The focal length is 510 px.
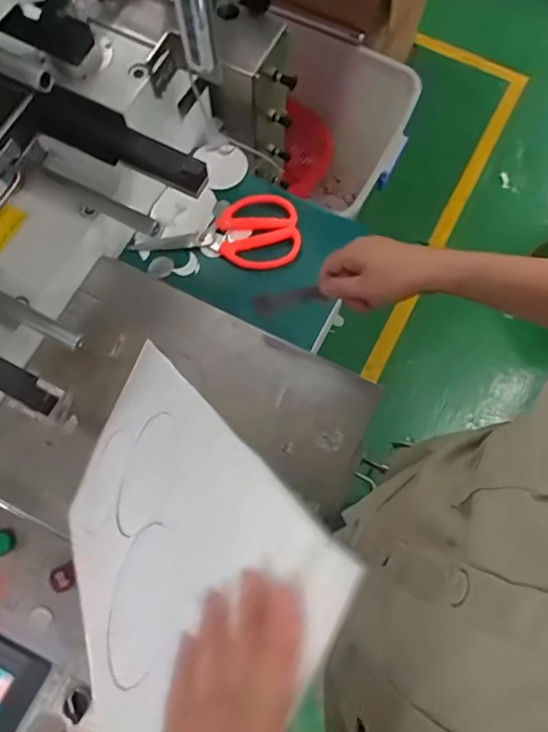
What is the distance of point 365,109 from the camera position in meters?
1.406

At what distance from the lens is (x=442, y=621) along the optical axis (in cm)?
24.0

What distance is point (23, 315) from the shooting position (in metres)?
0.542

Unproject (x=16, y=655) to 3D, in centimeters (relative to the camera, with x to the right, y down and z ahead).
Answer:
(-27.9, 31.5, 55.6)

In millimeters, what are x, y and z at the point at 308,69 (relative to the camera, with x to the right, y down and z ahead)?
(89, -769, 1330)

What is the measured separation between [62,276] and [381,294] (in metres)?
0.400

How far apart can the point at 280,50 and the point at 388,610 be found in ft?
2.373

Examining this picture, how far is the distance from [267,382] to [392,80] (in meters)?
1.097

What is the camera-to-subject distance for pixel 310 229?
0.677 meters

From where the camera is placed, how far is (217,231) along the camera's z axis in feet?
2.245

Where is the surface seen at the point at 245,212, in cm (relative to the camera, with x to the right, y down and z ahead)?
(-3.8, -20.5, 68.4)

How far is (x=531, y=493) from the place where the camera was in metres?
0.232

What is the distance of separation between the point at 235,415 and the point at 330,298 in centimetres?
16.8

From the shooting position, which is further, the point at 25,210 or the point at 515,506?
the point at 25,210

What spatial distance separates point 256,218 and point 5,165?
29.7 cm

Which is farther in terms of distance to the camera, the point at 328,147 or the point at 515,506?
the point at 328,147

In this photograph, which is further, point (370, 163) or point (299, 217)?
point (370, 163)

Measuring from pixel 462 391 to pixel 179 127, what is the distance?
1.113 m

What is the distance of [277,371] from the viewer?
0.600m

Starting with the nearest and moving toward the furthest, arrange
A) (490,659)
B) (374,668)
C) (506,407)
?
1. (490,659)
2. (374,668)
3. (506,407)

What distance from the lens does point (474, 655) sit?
212mm

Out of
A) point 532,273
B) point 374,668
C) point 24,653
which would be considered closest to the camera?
point 374,668

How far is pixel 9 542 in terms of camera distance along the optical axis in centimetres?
57.8
